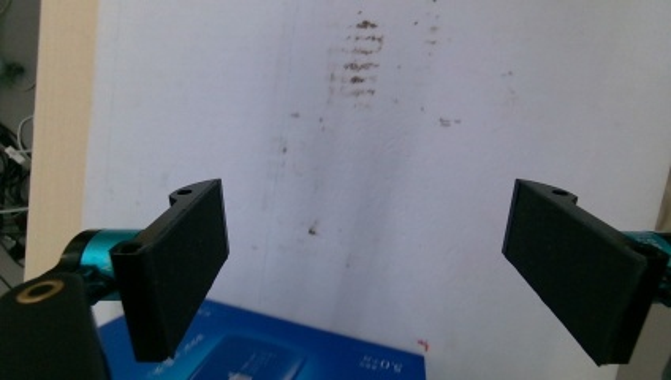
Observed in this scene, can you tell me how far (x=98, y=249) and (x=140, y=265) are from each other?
0.016m

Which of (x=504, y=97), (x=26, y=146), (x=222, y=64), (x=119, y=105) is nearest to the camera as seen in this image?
(x=504, y=97)

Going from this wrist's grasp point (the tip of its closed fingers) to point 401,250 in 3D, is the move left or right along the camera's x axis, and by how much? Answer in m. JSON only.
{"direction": "right", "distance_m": 0.046}

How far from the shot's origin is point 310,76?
298 millimetres

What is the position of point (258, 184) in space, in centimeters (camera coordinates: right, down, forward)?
(-6.8, -0.4, 31.3)

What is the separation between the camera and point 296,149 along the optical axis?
0.997 feet

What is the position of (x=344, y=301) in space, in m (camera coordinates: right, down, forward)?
(0.009, 0.100, 0.303)

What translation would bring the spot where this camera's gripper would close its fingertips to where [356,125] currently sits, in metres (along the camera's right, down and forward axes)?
(0.009, -0.061, 0.180)

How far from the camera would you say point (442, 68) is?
27.6 centimetres

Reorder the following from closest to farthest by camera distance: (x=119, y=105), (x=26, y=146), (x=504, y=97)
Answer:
(x=504, y=97) → (x=119, y=105) → (x=26, y=146)

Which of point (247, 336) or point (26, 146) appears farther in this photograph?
point (26, 146)

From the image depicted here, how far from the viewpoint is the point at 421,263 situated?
11.35 inches

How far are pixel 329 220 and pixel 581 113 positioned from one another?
214 mm

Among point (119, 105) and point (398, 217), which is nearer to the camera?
point (398, 217)

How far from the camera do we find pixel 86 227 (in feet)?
1.169

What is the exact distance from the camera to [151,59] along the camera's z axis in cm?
32.9

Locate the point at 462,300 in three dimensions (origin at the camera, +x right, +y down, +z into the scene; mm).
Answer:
(107, 92, 282)

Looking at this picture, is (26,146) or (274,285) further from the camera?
(26,146)

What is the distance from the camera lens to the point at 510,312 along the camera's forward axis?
275 millimetres

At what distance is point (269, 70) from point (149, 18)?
5.33 inches

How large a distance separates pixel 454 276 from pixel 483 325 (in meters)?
0.046

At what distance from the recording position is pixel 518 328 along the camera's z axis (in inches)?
10.81

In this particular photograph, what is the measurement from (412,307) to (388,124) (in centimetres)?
15.7

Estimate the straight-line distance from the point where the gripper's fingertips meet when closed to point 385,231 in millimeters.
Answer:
186

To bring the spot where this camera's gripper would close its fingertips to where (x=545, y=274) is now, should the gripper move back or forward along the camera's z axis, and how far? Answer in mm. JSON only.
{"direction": "back", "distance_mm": 24}

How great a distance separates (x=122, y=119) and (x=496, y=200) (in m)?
0.356

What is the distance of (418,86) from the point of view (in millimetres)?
281
